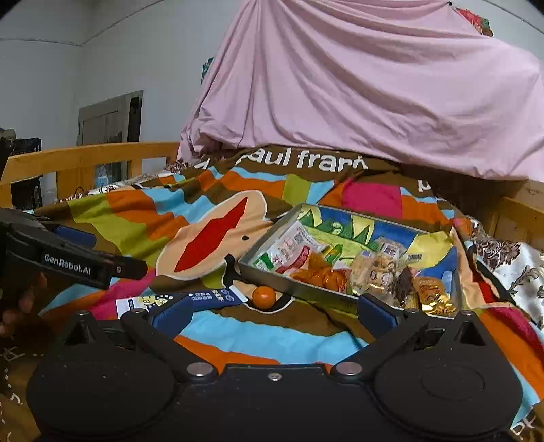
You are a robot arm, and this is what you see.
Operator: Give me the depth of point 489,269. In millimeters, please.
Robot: It's about 350 millimeters away.
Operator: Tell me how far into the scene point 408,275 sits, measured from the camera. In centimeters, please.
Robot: Looks like 35.4 centimeters.
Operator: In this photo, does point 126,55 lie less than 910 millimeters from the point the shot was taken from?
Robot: No.
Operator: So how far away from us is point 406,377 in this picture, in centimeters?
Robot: Roughly 4.7 centimeters from the viewpoint.
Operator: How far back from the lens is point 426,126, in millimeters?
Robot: I'd say 560 millimeters.
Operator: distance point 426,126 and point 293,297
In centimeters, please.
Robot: Around 58.0 centimeters, point to point.
